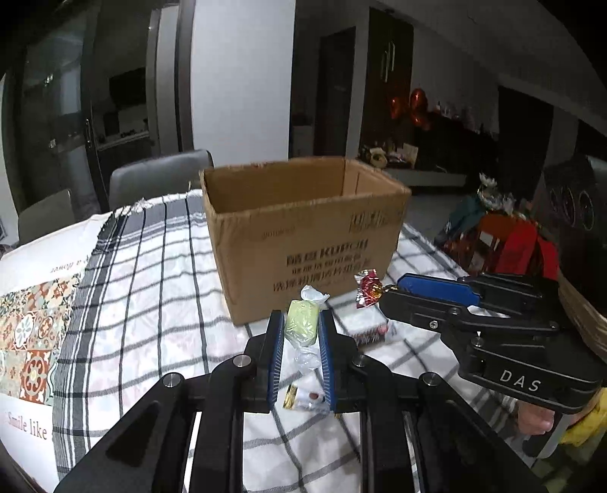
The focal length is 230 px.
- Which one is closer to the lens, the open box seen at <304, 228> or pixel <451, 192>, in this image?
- The open box seen at <304, 228>.
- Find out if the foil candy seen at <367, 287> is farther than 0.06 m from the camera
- Yep.
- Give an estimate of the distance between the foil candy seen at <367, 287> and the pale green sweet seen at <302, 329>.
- About 0.049 m.
